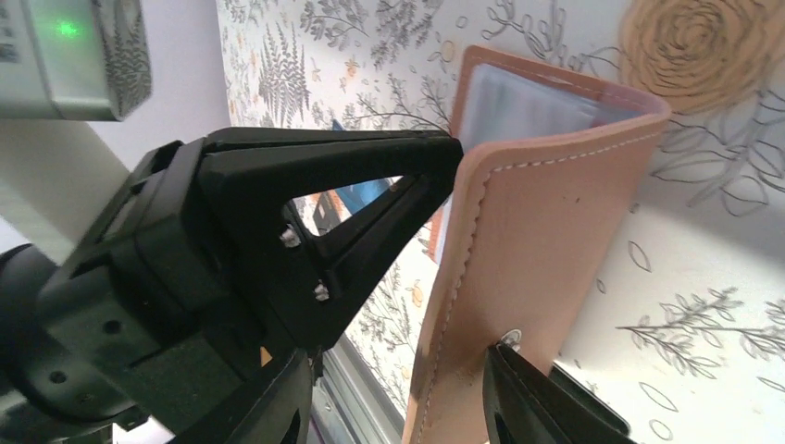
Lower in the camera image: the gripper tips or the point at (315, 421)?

In the camera image, the point at (315, 421) appears lower than the gripper tips.

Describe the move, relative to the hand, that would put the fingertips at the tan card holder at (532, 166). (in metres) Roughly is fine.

Travel 0.02 meters to the right, 0.05 meters up and 0.00 meters forward.

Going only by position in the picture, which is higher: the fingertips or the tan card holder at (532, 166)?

The tan card holder at (532, 166) is higher in the picture.

